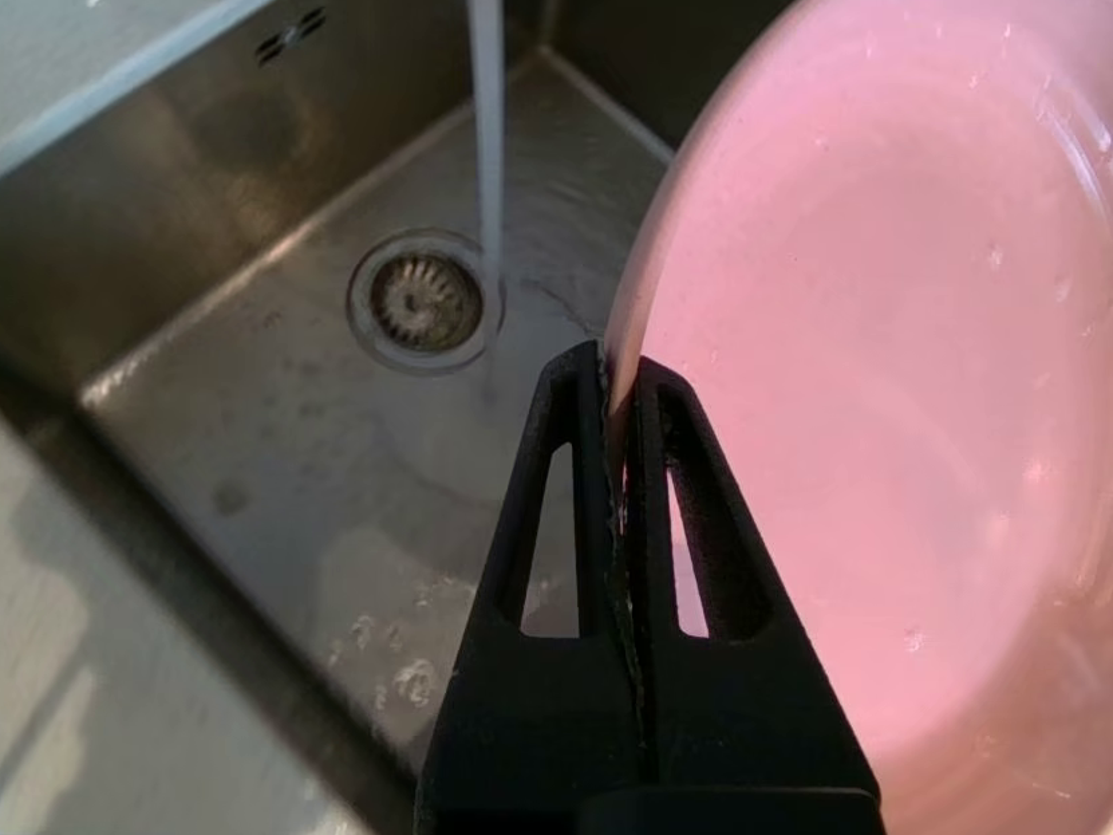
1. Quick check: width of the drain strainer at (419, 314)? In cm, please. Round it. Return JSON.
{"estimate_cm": 11}
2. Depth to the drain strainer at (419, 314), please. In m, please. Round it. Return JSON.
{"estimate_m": 0.66}
